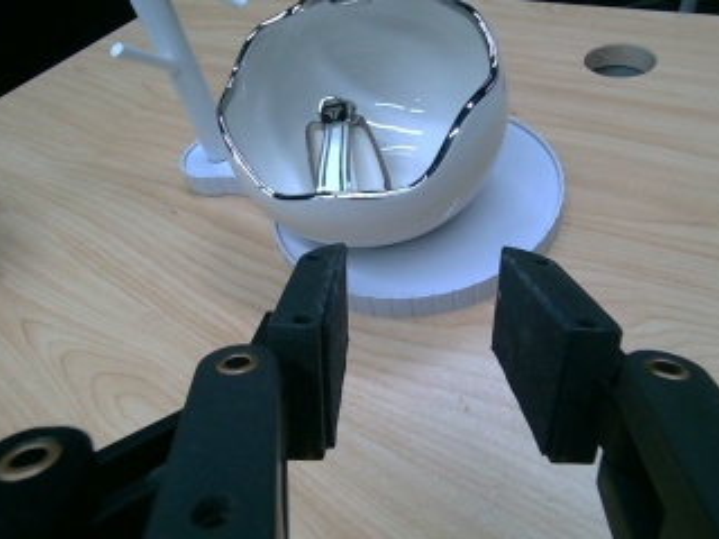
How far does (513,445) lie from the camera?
192mm

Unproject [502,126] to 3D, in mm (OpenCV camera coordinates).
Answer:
(64, -63, 214)

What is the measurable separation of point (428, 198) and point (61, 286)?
0.240 metres

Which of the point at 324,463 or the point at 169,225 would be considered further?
the point at 169,225

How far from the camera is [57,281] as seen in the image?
0.313 m

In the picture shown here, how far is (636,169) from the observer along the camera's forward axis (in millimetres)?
276

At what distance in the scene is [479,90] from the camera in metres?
0.195

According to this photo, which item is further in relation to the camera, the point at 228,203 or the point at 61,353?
the point at 228,203

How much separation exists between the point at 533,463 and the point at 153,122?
0.394 metres

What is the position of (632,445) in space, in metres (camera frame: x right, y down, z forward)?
(0.038, 0.025, 0.066)

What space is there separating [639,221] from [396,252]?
131mm

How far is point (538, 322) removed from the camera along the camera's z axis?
0.083 m

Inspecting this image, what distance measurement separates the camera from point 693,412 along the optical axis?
59 millimetres

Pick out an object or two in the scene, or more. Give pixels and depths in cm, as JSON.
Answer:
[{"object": "bowl", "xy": [432, 196], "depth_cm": 20.3}, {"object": "short peg", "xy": [133, 52], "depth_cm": 25.1}]

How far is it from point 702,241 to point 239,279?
24.5cm

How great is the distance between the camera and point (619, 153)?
0.942 feet

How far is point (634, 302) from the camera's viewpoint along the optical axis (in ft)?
0.727

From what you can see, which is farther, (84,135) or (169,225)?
(84,135)
